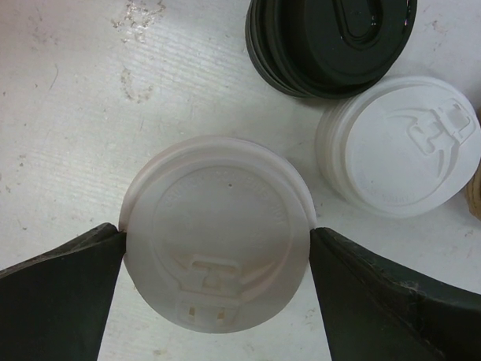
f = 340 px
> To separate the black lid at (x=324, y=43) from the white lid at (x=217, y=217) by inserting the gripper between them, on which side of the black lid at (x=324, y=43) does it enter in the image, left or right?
left
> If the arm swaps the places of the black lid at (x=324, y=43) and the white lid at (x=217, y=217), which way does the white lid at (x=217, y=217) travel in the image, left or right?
right
